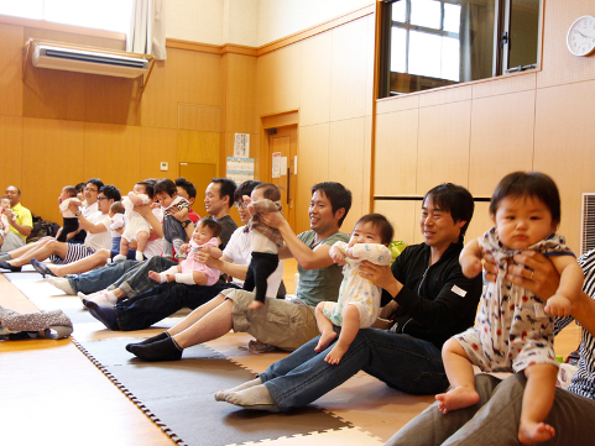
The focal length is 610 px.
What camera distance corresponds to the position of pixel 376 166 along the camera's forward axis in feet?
29.3

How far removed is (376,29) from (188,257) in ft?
19.5

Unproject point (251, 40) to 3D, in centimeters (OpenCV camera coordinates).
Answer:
(-90, -361, 1205)

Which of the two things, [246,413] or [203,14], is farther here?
[203,14]

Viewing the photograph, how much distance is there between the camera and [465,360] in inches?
66.8

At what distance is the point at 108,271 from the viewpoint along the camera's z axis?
5.36 metres

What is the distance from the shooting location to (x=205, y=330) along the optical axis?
10.4 ft

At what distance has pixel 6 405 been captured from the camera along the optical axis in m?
2.66

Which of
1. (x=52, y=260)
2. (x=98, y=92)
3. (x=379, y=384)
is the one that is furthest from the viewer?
(x=98, y=92)

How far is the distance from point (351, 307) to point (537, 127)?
482 centimetres

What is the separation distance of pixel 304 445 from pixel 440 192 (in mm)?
1184

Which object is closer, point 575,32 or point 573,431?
point 573,431

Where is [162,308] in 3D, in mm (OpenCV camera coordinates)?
(-905, 574, 4109)

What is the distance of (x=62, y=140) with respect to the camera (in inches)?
426

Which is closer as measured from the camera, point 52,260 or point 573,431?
point 573,431

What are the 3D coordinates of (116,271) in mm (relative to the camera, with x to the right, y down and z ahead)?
(-1560, 418, 5305)

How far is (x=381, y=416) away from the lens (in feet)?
8.32

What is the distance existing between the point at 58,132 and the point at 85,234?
13.0 feet

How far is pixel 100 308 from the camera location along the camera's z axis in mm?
4090

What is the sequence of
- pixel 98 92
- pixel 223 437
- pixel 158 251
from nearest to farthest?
pixel 223 437 < pixel 158 251 < pixel 98 92

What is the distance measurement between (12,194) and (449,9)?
6681mm

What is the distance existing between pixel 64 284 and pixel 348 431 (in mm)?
3946

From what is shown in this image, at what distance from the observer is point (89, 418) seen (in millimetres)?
2511
